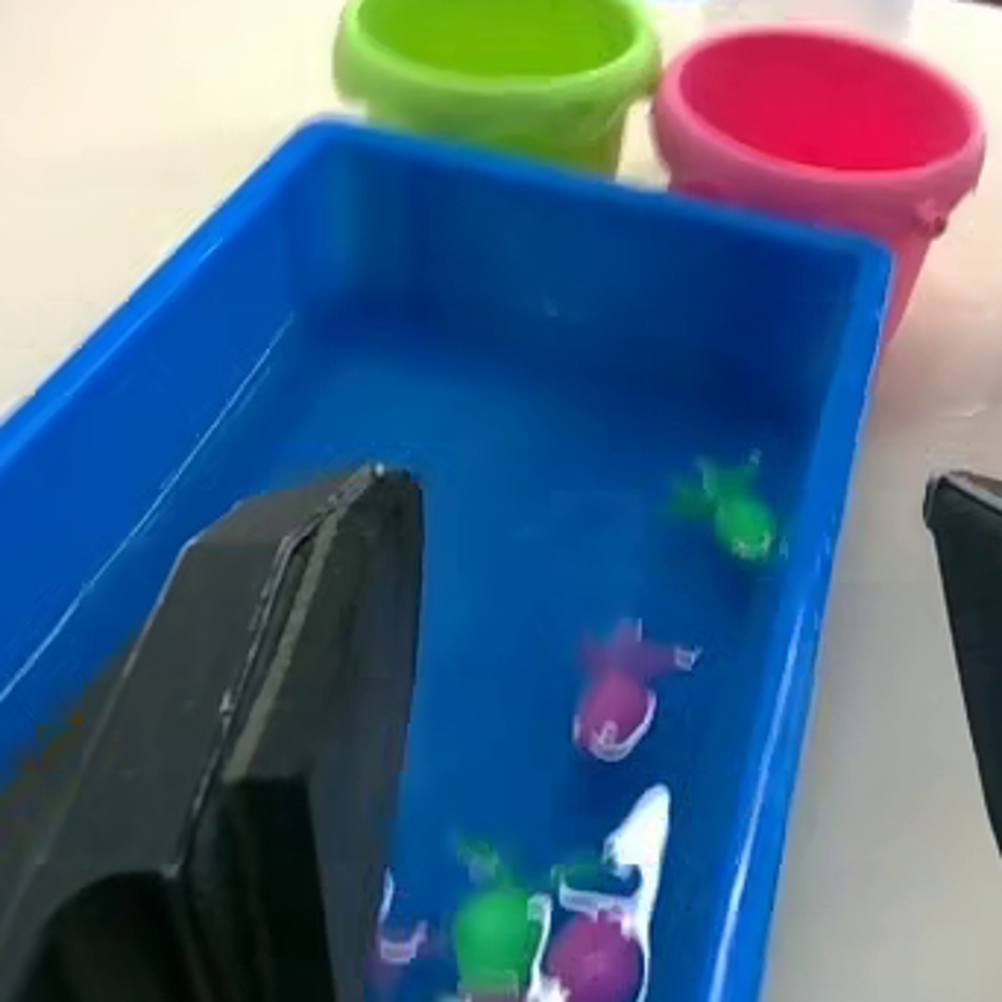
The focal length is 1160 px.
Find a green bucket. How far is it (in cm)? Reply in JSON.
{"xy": [505, 54], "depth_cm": 46.3}
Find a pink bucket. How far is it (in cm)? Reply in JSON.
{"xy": [798, 121], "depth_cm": 44.2}
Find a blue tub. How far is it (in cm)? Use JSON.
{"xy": [399, 282], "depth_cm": 38.9}
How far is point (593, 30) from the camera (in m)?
0.448
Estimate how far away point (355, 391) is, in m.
0.382
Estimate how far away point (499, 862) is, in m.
0.258
